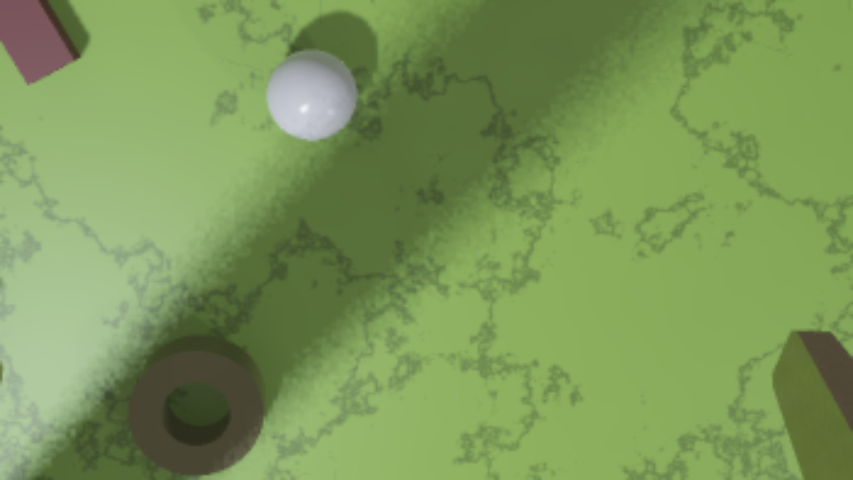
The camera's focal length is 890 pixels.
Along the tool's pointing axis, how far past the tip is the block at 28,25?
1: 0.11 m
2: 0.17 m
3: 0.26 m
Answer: 3
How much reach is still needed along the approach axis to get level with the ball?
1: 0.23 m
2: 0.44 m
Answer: 1
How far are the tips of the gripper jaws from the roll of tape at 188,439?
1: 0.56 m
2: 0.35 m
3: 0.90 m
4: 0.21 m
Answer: 2
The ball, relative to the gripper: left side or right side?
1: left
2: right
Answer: 1
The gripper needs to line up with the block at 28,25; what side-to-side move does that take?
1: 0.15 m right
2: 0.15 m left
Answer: 2
